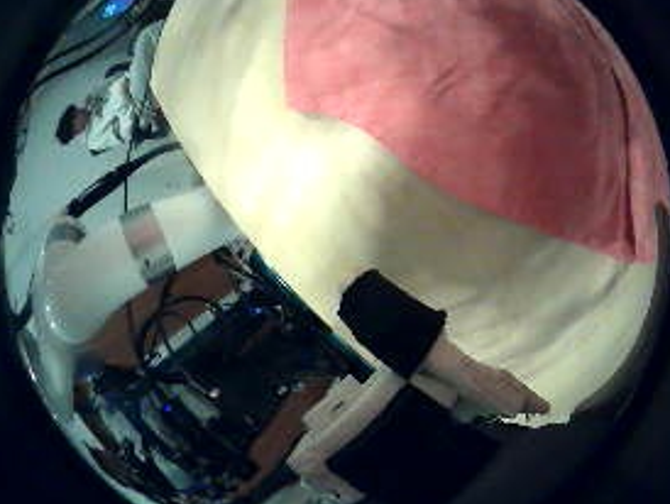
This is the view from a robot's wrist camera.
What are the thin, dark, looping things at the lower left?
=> Cables or wires
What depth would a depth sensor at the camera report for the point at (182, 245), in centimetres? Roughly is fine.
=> 18 cm
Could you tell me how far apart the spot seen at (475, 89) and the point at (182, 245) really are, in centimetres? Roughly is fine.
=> 28 cm
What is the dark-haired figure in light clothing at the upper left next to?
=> The person is next to the edge of the large cream-coloured surface.
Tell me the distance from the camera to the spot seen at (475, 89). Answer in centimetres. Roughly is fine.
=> 5 cm
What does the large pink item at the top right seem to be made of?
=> It seems to be made of fabric.
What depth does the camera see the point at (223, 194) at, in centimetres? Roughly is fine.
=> 18 cm
